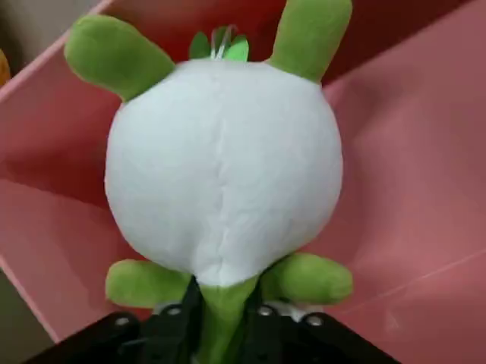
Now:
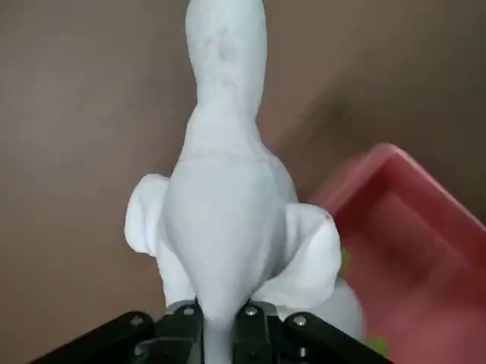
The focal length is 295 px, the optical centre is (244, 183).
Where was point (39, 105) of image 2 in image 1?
out of view
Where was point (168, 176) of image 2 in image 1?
out of view
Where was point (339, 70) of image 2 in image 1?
out of view
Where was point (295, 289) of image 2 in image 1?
moved
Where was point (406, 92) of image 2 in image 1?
out of view
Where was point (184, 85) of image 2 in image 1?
out of view
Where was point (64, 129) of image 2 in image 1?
out of view
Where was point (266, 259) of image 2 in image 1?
moved
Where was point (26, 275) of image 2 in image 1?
out of view
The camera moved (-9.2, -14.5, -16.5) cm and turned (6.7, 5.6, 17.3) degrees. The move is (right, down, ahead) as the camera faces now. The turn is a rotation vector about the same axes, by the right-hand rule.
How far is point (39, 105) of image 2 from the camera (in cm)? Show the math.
Match in image 1: out of view, so can't triangulate
Depth by eye ≈ 37.2 cm
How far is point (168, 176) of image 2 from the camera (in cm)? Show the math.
Match in image 1: out of view, so can't triangulate
Depth by eye ≈ 37.5 cm
